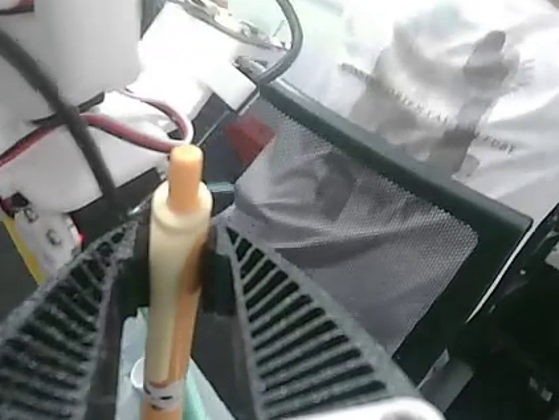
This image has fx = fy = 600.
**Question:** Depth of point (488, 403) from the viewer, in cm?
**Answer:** about 156 centimetres

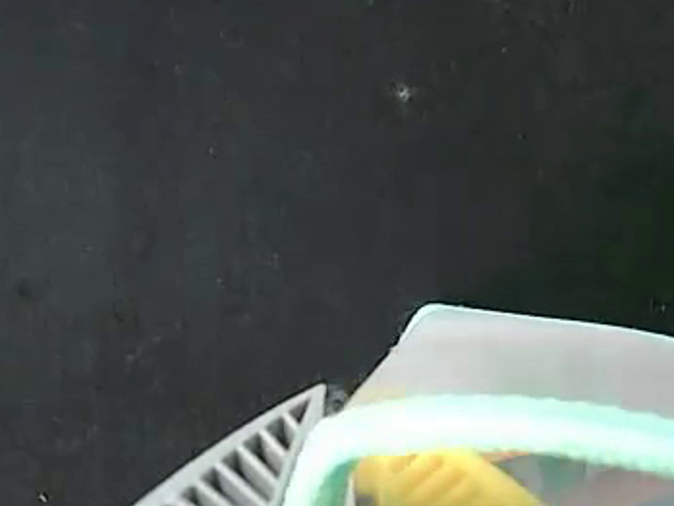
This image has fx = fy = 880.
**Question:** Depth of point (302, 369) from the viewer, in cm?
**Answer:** about 26 centimetres

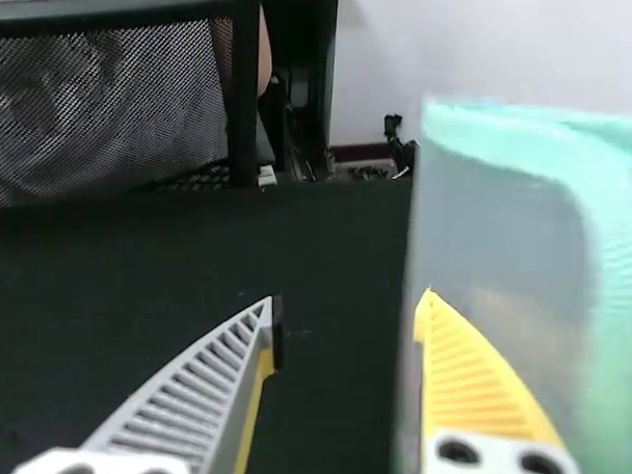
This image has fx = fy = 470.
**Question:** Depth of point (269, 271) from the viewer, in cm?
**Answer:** about 39 centimetres

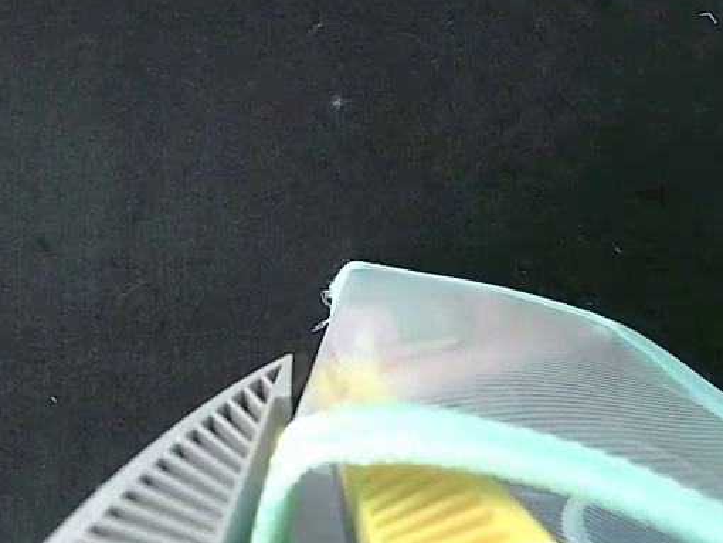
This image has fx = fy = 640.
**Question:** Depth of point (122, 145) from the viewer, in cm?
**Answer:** about 26 centimetres

